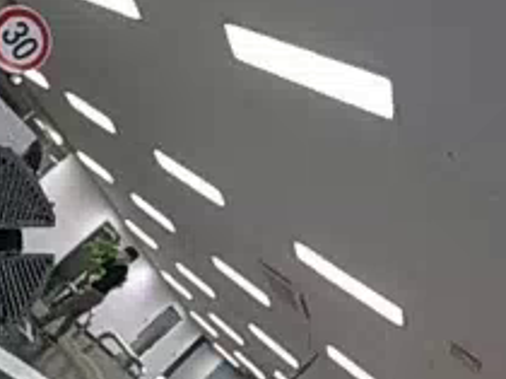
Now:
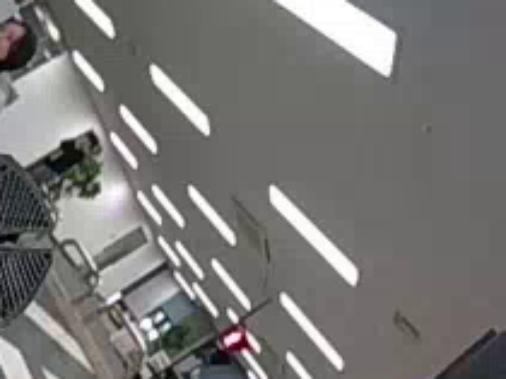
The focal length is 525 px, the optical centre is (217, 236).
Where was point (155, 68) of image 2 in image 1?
[159, 153]
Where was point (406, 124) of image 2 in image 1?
[418, 159]
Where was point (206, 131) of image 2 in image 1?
[220, 202]
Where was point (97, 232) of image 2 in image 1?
[130, 319]
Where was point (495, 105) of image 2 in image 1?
[504, 125]
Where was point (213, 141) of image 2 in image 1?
[227, 210]
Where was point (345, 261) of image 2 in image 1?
[386, 303]
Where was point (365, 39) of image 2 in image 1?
[360, 90]
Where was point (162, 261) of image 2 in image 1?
[199, 335]
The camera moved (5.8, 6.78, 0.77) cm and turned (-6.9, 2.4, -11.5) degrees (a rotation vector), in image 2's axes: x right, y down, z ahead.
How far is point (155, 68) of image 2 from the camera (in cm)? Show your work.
Same point in image 1: (159, 153)
Lens distortion: small
Without the rotation = (159, 153) rotated by (6.9, -2.4, 11.5) degrees = (160, 74)
Parallax in y = 74 - 68 = 6 px, too small to triangulate
Estimated depth ≈ 628.4 cm
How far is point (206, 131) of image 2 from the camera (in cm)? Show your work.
Same point in image 1: (220, 202)
Lens distortion: small
Without the rotation = (220, 202) rotated by (6.9, -2.4, 11.5) degrees = (211, 137)
Parallax in y = 137 - 131 = 6 px, too small to triangulate
Estimated depth ≈ 600.4 cm
